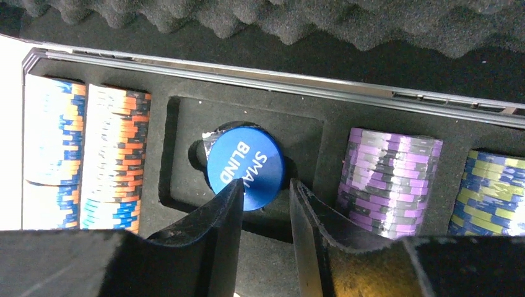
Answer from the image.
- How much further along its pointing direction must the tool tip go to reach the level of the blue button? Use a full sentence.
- The forward offset of the blue button from the gripper's fingertips along the gripper's axis is 2 cm.
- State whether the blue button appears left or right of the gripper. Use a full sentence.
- With the gripper as reference, the blue button sits to the left.
